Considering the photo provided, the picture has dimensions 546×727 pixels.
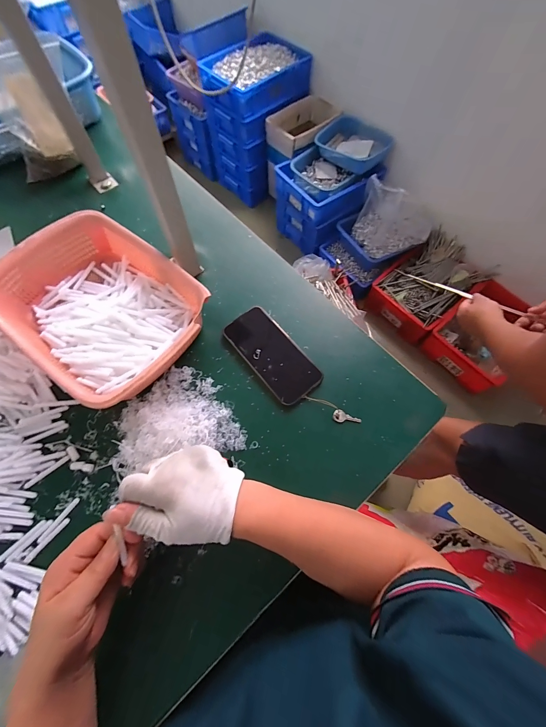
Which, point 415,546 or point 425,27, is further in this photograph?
point 425,27

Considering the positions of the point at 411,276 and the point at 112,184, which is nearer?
the point at 112,184

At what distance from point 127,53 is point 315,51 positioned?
210.0 cm

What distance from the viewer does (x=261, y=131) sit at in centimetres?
125.3

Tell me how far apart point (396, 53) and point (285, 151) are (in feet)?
3.262

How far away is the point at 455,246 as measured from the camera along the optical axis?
1198mm

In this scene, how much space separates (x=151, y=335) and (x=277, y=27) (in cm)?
215.2

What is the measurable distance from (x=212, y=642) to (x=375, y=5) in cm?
246.8

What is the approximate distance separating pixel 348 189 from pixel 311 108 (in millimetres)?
471

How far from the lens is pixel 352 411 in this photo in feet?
1.363

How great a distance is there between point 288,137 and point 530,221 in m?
0.965

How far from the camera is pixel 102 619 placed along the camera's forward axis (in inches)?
11.15

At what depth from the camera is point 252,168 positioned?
4.501 ft

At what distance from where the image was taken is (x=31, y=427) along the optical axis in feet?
1.304

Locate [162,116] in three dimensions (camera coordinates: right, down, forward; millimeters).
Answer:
(-567, -1274, 1500)

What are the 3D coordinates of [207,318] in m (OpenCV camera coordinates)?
(-0.105, -0.072, 0.469)

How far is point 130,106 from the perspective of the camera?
10.85 inches

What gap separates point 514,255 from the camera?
1094 millimetres

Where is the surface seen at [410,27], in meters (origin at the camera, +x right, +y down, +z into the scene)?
(0.685, -1.672, 1.445)

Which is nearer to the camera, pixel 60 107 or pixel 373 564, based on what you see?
pixel 373 564

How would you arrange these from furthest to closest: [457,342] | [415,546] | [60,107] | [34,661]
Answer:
[457,342] > [60,107] > [415,546] > [34,661]

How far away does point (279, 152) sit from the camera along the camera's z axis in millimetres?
1286

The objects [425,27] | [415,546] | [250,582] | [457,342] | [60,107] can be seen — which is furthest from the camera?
[425,27]
